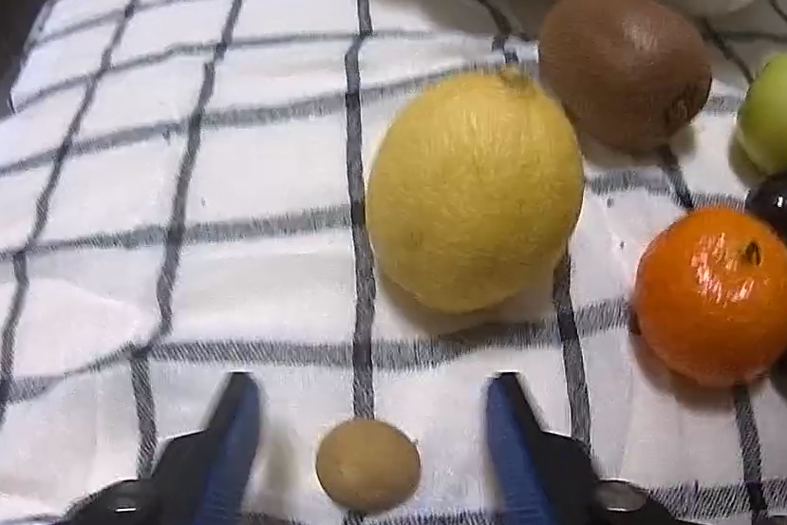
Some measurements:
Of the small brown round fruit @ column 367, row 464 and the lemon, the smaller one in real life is the small brown round fruit.
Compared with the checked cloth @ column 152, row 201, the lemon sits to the right in the photo.
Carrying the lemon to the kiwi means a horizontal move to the right in the frame.
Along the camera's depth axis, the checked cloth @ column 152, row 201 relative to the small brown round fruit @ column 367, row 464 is farther.
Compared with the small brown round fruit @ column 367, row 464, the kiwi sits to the right in the photo.
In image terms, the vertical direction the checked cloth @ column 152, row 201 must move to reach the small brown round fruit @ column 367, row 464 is down.
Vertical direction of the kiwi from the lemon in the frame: up
